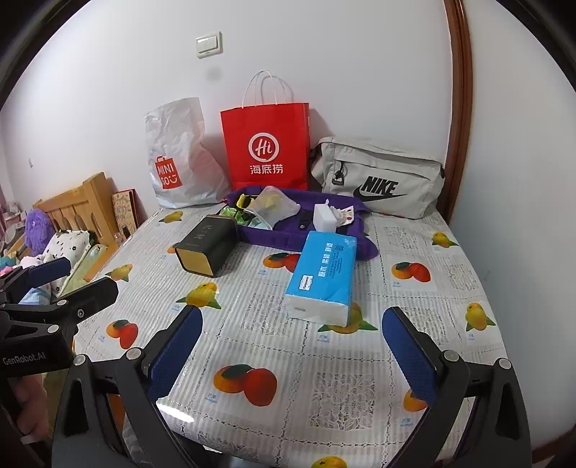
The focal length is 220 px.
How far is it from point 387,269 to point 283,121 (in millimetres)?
437

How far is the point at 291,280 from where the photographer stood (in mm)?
314

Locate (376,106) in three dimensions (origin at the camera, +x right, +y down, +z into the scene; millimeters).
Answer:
(258, -425, 552)

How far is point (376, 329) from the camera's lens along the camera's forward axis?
0.970ft

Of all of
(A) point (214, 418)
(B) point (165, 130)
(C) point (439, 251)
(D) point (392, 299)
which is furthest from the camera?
(B) point (165, 130)

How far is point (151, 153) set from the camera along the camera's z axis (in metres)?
0.510

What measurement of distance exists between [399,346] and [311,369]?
0.659 feet

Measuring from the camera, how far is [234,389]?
23.3cm

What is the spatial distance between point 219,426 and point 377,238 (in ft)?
1.520

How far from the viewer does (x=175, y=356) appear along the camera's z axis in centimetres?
7.6

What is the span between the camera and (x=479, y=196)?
486mm

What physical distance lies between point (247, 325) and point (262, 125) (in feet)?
1.591

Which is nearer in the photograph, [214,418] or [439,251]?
[214,418]

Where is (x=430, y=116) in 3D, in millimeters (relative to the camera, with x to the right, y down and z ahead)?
(449, -419, 531)

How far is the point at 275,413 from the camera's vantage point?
0.681 ft

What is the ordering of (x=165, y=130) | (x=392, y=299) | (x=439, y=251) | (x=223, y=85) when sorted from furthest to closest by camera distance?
(x=223, y=85) → (x=165, y=130) → (x=439, y=251) → (x=392, y=299)

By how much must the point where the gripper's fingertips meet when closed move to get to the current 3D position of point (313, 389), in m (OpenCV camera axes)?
(0.024, 0.143, 0.102)

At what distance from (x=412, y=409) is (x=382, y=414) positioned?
0.136ft

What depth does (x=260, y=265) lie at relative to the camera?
42.3cm

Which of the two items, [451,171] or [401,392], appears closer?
[401,392]

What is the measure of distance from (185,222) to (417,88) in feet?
2.689

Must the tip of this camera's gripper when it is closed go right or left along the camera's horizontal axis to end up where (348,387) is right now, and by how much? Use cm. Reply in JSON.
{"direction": "right", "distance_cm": 6.8}

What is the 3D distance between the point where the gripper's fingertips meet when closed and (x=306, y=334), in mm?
194

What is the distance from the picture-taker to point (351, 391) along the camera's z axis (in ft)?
0.736

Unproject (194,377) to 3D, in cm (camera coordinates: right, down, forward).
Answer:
(-13.4, 18.1, 24.2)

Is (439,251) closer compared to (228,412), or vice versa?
(228,412)

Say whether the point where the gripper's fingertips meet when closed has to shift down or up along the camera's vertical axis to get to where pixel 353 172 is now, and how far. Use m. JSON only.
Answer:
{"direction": "up", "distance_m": 0.219}
